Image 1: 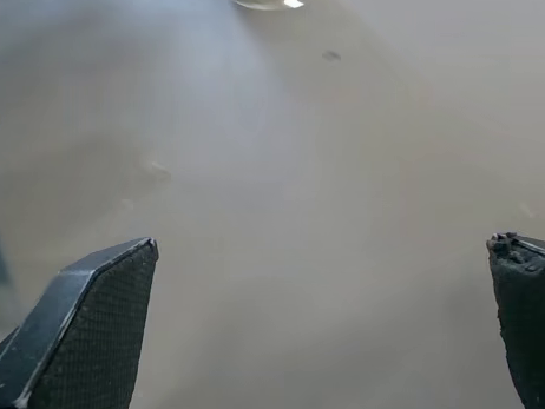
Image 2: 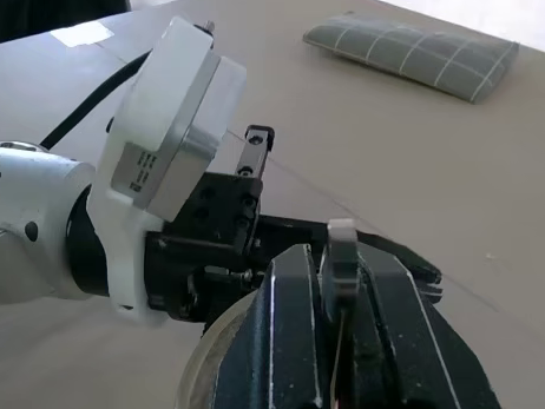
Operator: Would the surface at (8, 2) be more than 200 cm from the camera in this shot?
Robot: No
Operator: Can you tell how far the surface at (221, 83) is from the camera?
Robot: ~13.7 cm
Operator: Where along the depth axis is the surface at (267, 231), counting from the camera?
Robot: ~17.7 cm
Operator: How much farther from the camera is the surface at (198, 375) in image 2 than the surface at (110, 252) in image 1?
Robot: 5.8 cm
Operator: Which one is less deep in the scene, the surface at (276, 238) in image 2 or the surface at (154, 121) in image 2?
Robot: The surface at (154, 121) in image 2
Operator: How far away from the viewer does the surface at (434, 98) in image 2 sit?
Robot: ~45.6 cm
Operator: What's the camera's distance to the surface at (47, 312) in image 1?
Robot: ~6.7 cm
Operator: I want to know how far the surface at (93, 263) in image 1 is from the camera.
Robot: ~8.1 cm
